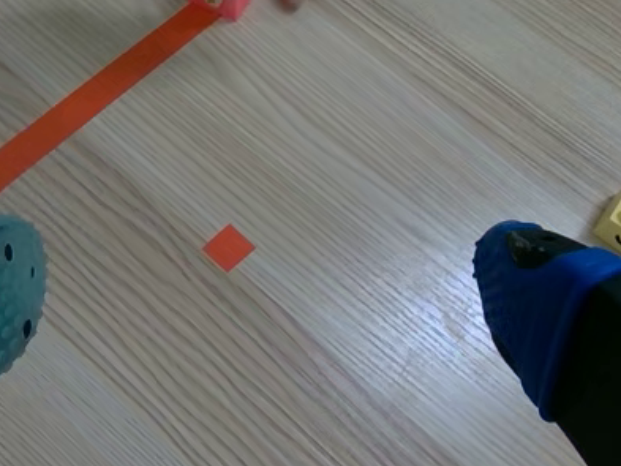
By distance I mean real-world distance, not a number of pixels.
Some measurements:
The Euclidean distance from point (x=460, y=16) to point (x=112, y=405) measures 31.5 centimeters.
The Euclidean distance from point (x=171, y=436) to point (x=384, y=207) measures 16.1 centimeters.
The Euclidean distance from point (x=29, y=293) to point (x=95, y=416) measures 18.6 centimeters.
